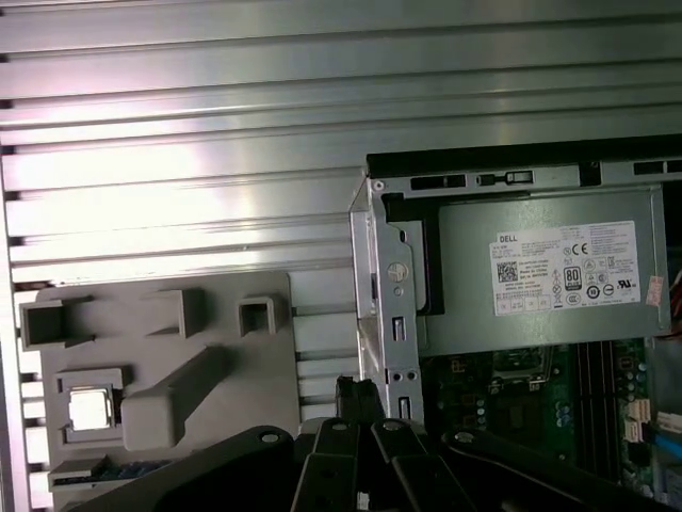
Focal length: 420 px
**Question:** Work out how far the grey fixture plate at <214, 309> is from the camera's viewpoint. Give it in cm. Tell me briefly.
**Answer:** 36.5 cm from the camera.

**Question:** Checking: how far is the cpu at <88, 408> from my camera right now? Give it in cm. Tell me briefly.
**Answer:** The depth is 34.9 cm.

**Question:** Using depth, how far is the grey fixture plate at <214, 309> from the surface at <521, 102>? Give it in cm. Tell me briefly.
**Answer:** The distance is about 32.5 cm.

